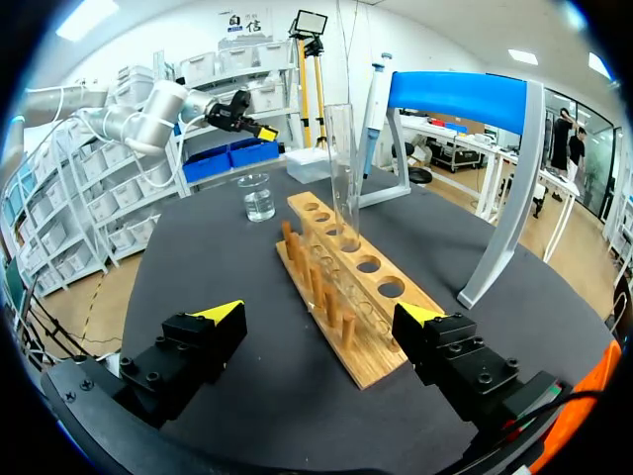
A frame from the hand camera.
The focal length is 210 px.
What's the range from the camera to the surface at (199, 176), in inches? 58.8
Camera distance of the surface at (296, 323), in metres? 0.221
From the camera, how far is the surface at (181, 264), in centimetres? 31.7
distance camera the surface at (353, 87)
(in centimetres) 215.6
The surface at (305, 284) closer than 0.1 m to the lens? No.
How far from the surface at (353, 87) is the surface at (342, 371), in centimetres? 280.2
